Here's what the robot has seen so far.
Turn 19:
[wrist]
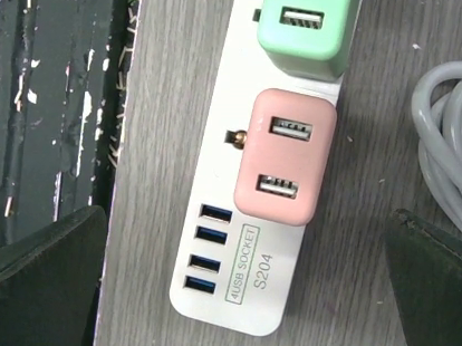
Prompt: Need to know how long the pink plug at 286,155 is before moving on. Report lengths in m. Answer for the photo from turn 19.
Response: I make the pink plug at 286,155 about 0.04 m.

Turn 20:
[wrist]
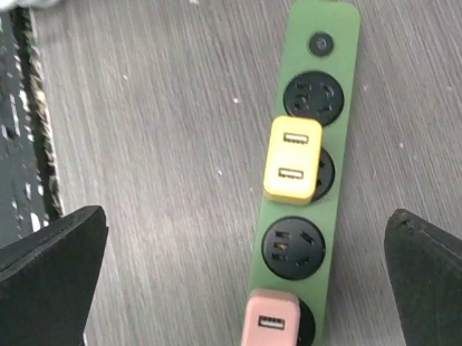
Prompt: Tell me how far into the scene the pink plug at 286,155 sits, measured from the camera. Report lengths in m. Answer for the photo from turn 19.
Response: Looks like 0.15 m.

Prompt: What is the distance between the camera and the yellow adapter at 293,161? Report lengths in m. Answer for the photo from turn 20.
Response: The yellow adapter at 293,161 sits about 0.24 m away.

